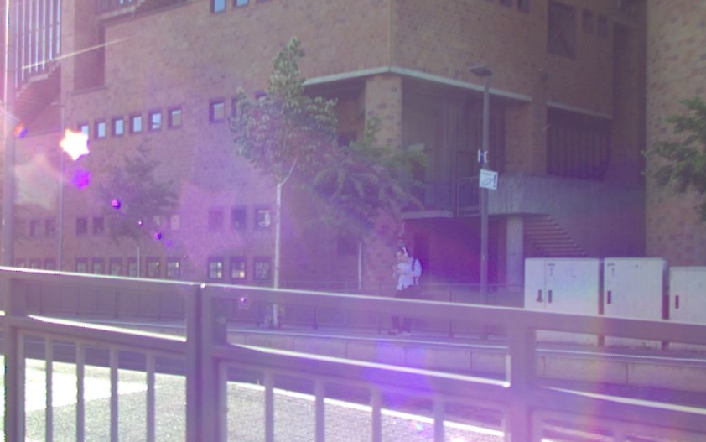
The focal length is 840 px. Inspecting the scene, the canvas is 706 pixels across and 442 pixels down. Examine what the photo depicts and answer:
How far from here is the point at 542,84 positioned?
121ft

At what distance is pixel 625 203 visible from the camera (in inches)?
1482

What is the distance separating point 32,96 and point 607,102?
2880cm

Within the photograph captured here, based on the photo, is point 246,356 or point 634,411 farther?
point 246,356

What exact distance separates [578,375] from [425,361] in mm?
2108

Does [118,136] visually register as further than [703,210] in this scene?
Yes

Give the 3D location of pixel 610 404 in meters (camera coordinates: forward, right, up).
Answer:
(9.30, 2.62, -1.87)

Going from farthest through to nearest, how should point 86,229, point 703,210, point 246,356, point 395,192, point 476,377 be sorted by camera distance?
point 86,229, point 703,210, point 395,192, point 246,356, point 476,377

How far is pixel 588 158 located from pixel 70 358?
108 ft

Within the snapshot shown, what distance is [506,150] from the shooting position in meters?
37.1

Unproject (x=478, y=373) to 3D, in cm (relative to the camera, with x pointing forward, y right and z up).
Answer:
(1186, 165, -203)

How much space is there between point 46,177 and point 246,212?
12895 mm

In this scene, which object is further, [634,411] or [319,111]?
[319,111]

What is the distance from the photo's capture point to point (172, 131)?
1398 inches

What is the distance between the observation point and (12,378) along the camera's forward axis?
19.6 ft

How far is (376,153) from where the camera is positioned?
27581mm

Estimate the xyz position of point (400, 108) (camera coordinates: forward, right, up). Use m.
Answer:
(31.10, 1.56, 3.91)

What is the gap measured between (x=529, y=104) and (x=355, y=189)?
12.3m

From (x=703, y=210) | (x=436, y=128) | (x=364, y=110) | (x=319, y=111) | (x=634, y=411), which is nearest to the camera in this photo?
(x=634, y=411)

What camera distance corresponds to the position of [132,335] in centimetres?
1542

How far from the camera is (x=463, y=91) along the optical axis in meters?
33.8

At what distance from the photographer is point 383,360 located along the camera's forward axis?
12.8 metres

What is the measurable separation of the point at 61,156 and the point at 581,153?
24492mm
